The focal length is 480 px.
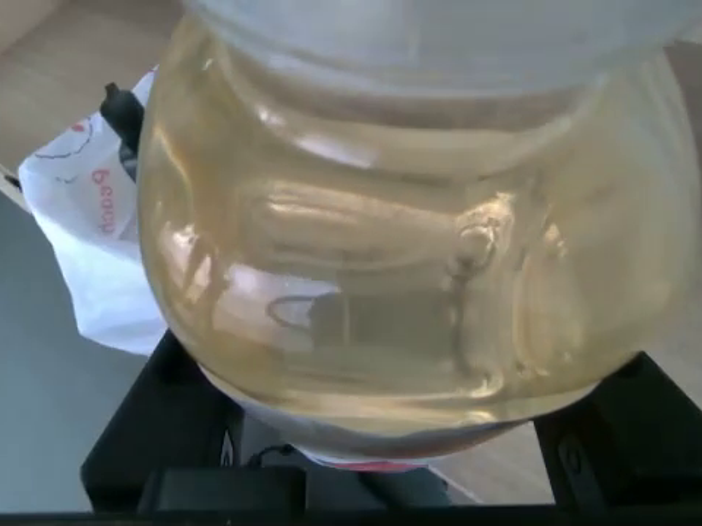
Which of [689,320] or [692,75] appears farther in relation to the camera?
[692,75]

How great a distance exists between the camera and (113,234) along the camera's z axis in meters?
0.46

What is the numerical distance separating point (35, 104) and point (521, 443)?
0.75 metres

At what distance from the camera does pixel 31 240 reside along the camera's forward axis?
4.959ft

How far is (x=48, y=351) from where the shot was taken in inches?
50.48

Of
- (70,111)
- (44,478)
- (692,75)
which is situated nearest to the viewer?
(692,75)

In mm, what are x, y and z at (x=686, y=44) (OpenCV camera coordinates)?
(342, -223, 490)

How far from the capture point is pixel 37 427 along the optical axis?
1171 millimetres

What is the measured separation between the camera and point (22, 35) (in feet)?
2.36

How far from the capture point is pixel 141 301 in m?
0.41

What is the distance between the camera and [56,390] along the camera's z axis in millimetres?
1217

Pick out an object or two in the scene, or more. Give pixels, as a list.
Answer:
- shopping bag (101,234)
- bottle (416,234)

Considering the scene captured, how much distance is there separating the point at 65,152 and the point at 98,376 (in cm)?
97.7

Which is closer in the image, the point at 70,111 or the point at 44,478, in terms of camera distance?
the point at 70,111

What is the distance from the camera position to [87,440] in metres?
1.14

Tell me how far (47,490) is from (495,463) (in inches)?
46.56

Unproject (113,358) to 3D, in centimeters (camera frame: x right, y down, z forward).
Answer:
(-64.0, 25.7, 124.7)

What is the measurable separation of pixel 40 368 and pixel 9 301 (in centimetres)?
28.7
